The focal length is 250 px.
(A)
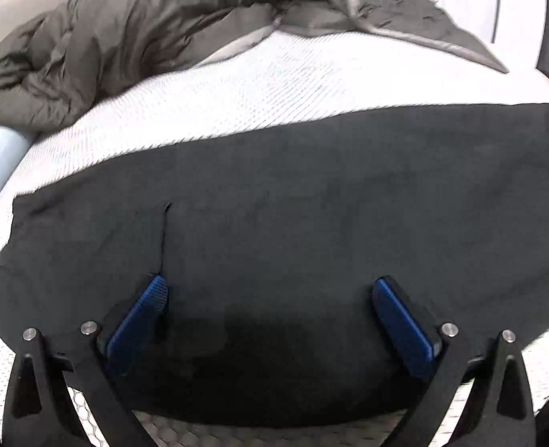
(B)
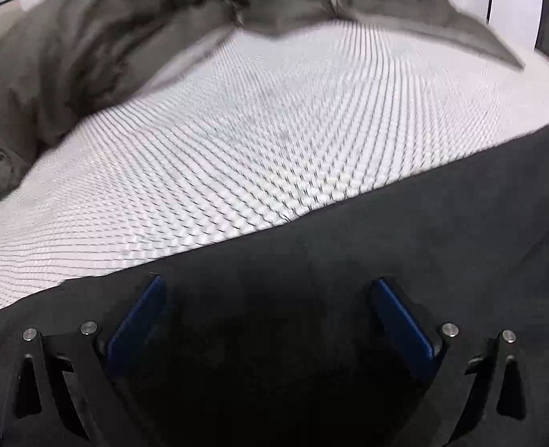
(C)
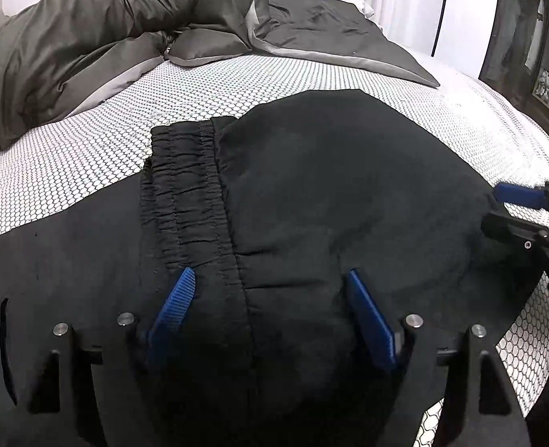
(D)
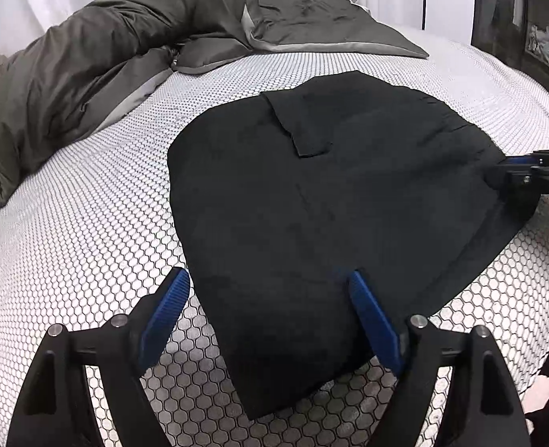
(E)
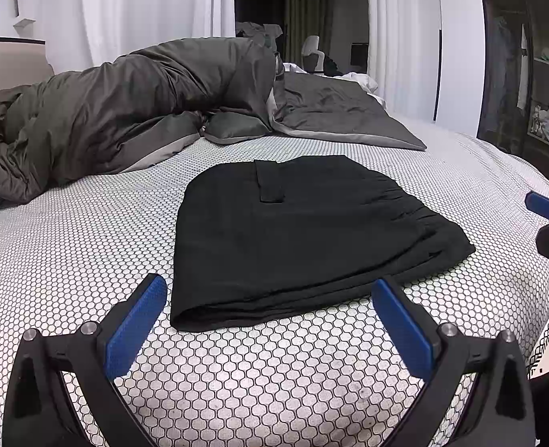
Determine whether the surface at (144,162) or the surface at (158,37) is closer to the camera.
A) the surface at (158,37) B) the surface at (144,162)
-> B
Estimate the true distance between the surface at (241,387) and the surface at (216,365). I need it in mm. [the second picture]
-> 16 millimeters.
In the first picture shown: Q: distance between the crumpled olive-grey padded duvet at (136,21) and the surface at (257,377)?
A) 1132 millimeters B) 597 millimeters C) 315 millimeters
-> B
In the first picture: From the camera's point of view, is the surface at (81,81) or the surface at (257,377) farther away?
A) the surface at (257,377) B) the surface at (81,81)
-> B
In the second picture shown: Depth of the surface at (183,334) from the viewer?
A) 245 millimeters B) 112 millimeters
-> B
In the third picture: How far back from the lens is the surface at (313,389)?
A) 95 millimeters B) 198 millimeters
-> A
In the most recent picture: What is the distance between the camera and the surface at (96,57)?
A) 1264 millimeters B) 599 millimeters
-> A
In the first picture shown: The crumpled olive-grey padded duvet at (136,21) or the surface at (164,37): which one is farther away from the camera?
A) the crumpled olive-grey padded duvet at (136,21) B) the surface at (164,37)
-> B
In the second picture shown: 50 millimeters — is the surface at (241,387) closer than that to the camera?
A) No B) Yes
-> A
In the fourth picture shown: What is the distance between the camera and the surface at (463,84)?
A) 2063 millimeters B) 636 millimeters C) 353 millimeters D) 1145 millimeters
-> C
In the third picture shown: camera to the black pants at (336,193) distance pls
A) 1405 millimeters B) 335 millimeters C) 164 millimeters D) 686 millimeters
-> C
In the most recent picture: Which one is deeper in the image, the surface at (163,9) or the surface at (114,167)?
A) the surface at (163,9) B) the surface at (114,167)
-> A
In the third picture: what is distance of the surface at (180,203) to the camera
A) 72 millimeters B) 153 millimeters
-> B
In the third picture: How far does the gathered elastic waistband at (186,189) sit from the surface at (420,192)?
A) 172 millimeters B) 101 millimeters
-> A
